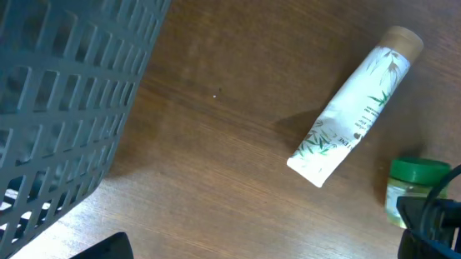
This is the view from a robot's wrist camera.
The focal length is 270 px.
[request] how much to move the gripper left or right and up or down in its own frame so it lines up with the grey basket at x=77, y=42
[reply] left: 12.6 cm; up: 5.8 cm
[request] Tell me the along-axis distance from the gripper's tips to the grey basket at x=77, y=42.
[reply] 12.0 cm
